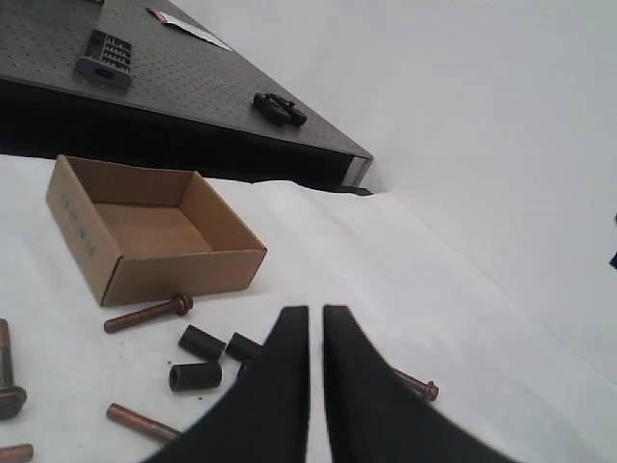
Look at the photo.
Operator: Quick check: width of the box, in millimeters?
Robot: 182 millimeters
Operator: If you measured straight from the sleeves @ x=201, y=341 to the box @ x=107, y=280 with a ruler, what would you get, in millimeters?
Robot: 84 millimeters
